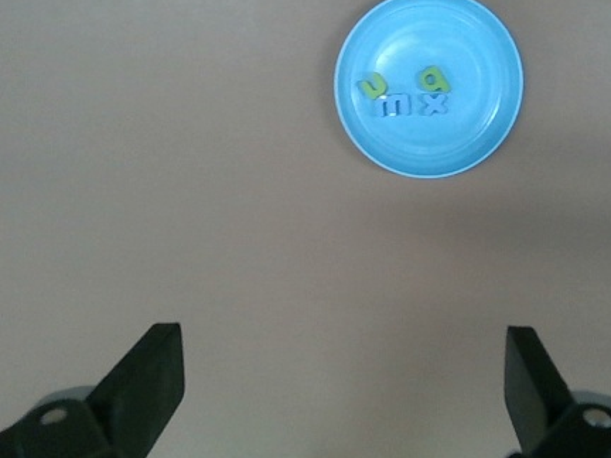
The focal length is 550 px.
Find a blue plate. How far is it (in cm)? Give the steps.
Pixel: (427, 67)
Edges: (362, 151), (496, 17)
Size in the image = √((496 − 362)² + (151 − 17)²) = 190 px
Actual size ≈ 20.0 cm
Distance from the camera = focal length × actual size / size in the image = 550 × 20.0 / 190 = 57.9 cm
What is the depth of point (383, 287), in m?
0.648
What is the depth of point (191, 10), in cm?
59.1
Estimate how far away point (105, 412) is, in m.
0.114
